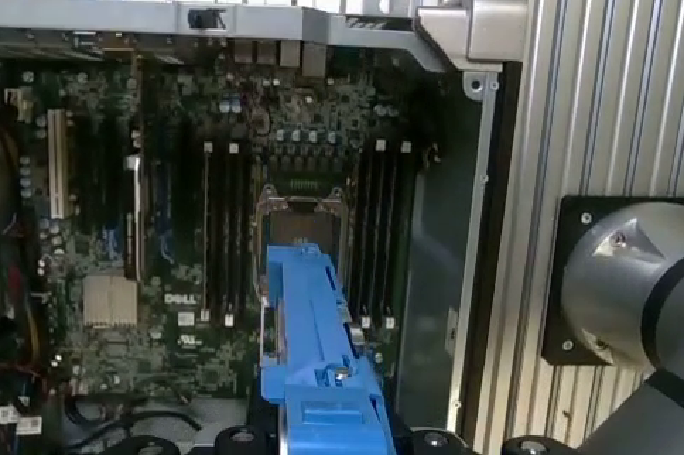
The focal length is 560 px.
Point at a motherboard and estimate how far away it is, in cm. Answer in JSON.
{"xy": [166, 170], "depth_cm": 45.5}
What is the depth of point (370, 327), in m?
0.486
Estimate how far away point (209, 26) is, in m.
0.292
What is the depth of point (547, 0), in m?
0.453
